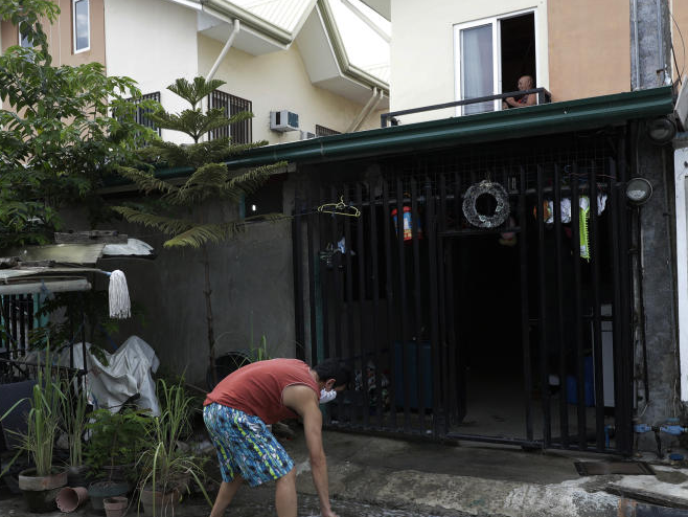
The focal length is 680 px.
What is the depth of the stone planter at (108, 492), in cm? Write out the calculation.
Opposite edges: (87, 491), (130, 491)
Physical size: about 34.0 cm
Size in pixels = 130 - 87 = 43 px
Depth = focal length * physical size / size in pixels = 680 * 34.0 / 43 = 537.7 cm
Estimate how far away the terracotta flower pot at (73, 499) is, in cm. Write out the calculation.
Opposite edges: (55, 499), (87, 499)
Physical size: about 26.7 cm
Size in pixels = 87 - 55 = 32 px
Depth = focal length * physical size / size in pixels = 680 * 26.7 / 32 = 567.4 cm
